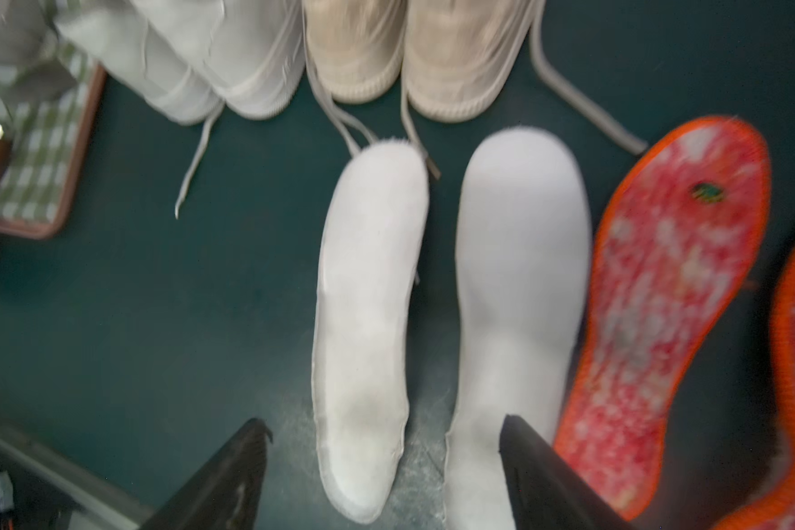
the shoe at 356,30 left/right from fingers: Left: 1.5 centimetres.
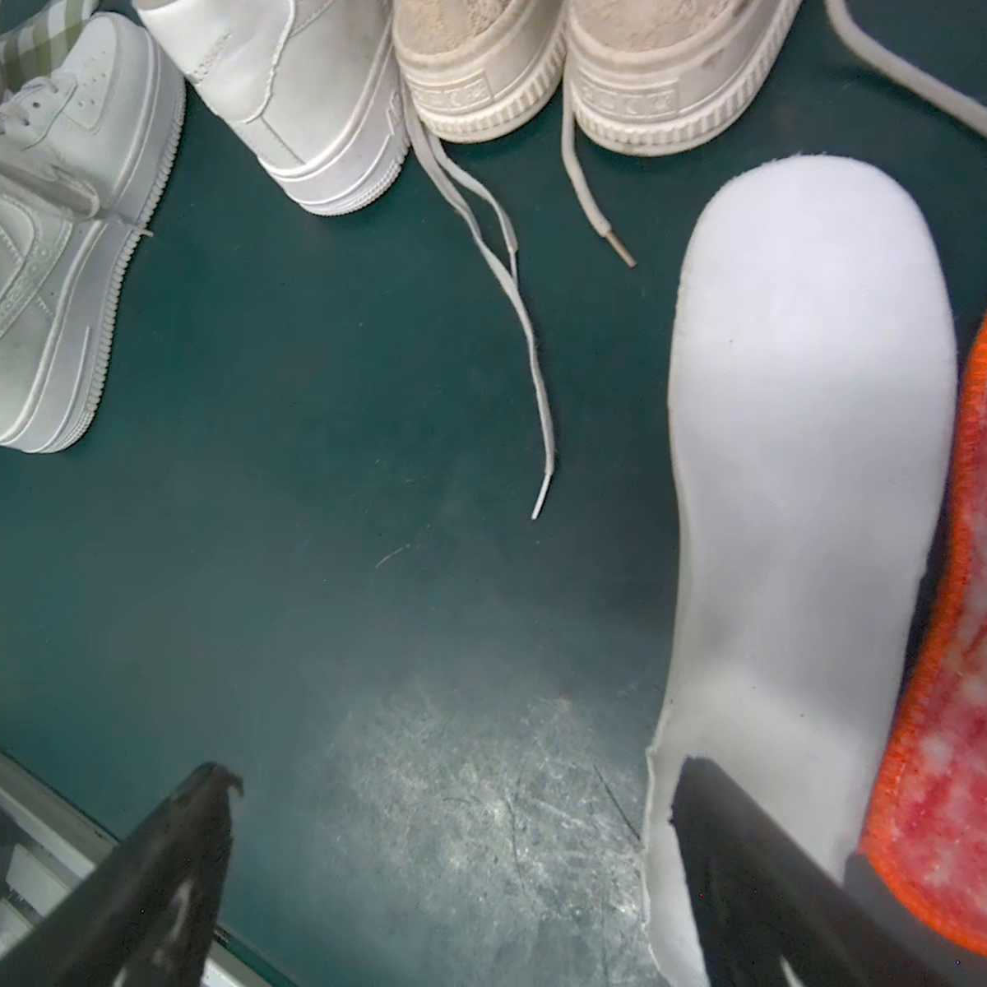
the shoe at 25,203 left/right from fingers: Left: 24.3 centimetres.
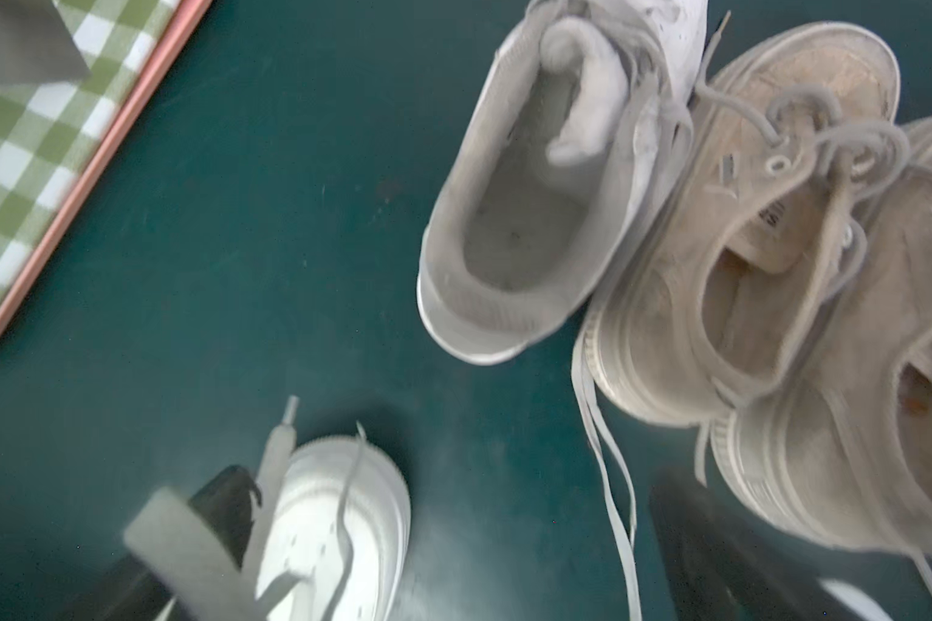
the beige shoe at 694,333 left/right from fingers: Right: 10.8 centimetres.
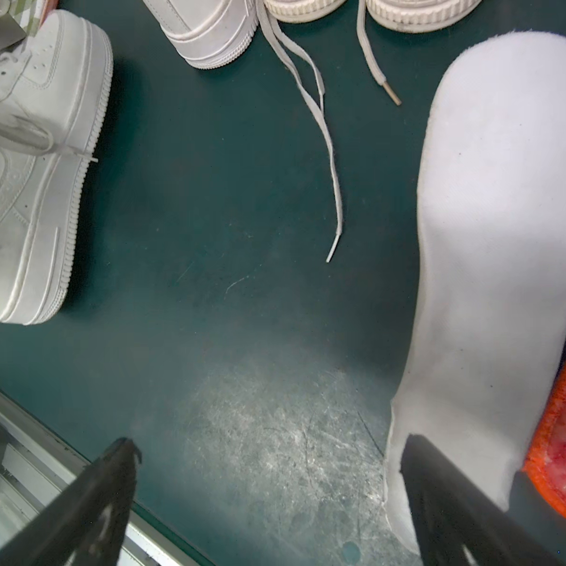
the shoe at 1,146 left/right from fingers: Left: 19.8 centimetres.
